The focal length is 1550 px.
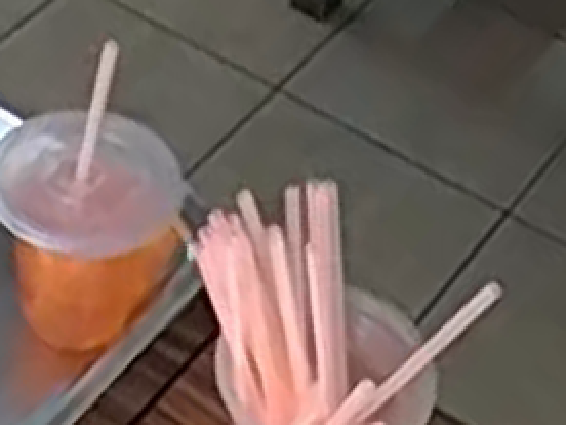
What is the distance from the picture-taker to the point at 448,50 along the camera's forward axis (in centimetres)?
188.5

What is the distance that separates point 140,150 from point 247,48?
1.067 metres

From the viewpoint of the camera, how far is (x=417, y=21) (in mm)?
1900

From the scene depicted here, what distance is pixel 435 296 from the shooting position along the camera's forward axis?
63.75 inches

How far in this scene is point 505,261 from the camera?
1646 mm

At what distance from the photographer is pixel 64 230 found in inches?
29.11

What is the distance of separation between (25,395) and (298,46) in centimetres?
111.2

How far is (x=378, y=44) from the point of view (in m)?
1.875

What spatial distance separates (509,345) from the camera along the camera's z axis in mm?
1559

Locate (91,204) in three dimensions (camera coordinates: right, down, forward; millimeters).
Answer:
(-92, -4, 736)

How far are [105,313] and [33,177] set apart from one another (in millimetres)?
85

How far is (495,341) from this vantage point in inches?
61.65

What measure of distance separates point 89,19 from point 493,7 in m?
0.495

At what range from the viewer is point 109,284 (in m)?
0.777

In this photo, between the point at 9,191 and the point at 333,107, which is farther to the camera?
the point at 333,107

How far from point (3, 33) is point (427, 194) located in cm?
51.5

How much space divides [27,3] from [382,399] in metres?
1.236

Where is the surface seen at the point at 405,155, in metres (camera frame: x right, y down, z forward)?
(0.137, -0.066, 1.797)

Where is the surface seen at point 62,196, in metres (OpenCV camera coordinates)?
(-0.106, -0.008, 0.737)

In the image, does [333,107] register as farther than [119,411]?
Yes
